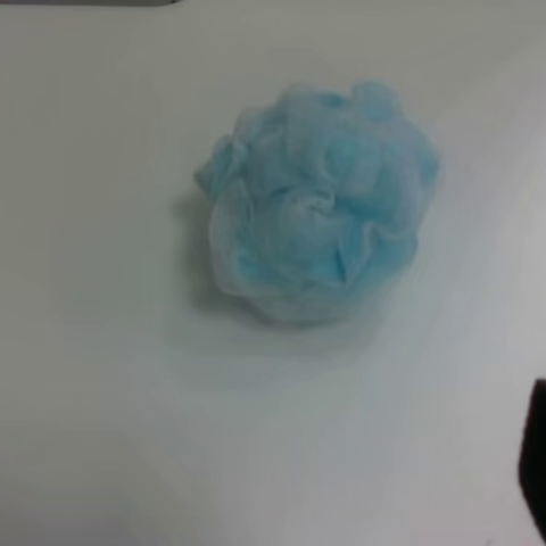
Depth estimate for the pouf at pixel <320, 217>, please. 33.1 centimeters
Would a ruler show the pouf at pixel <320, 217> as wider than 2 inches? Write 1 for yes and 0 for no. 1
